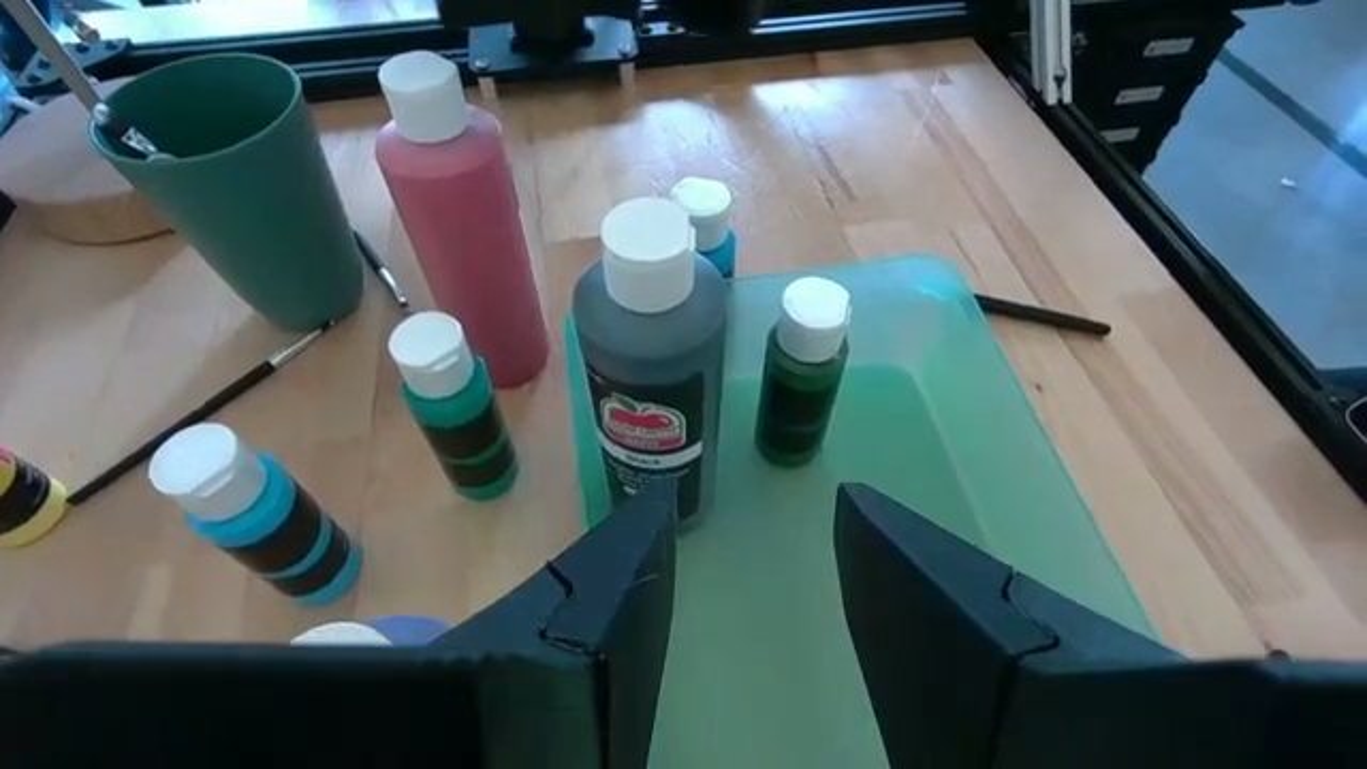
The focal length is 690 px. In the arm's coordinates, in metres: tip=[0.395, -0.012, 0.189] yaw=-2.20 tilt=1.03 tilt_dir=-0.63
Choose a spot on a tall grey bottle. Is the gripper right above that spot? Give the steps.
Tall grey bottle: at (648, 364)
Going straight down, the gripper lands at: (716, 764)
Offset right in the image ≈ -0.023 m
Offset up in the image ≈ 0.081 m
Image right, in the arm's axes = (cos(yaw), sin(yaw)) = (cos(-2.20), sin(-2.20)) = (-0.589, -0.808)
Image up, in the arm's axes = (-sin(yaw), cos(yaw)) = (0.808, -0.589)
Move = offset right × image right + offset up × image up = -0.023 × (-0.589, -0.808) + 0.081 × (0.808, -0.589) = (0.079, -0.029) m
New position = tip + move = (0.395, -0.012) + (0.079, -0.029) = (0.474, -0.041) m
Distance to move = √(0.079² + (-0.029)²) = 0.084 m
Lined up (within 0.02 m)? 0.084 ≥ 0.02, so no
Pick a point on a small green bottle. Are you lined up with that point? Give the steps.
Small green bottle: at (804, 370)
Going straight down, the gripper lands at: (716, 764)
Offset right in the image ≈ 0.035 m
Offset up in the image ≈ 0.128 m
Image right, in the arm's axes = (cos(yaw), sin(yaw)) = (cos(-2.20), sin(-2.20)) = (-0.589, -0.808)
Image up, in the arm's axes = (-sin(yaw), cos(yaw)) = (0.808, -0.589)
Move = offset right × image right + offset up × image up = 0.035 × (-0.589, -0.808) + 0.128 × (0.808, -0.589) = (0.083, -0.104) m
New position = tip + move = (0.395, -0.012) + (0.083, -0.104) = (0.478, -0.116) m
Distance to move = √(0.083² + (-0.104)²) = 0.133 m
Lined up (within 0.02 m)? 0.133 ≥ 0.02, so no
